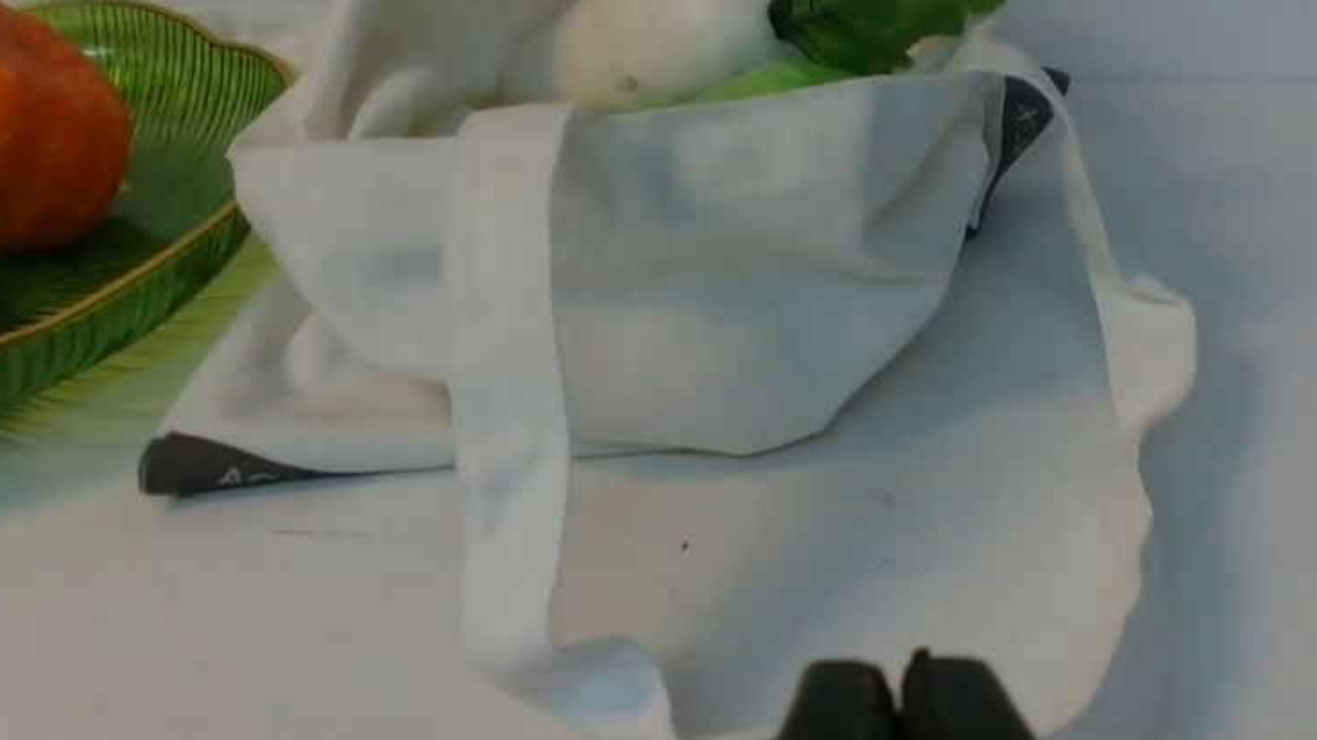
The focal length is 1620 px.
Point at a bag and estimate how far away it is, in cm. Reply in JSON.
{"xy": [654, 287], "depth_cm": 38.1}
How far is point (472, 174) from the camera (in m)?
0.330
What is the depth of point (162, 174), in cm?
52.0
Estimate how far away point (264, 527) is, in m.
0.390
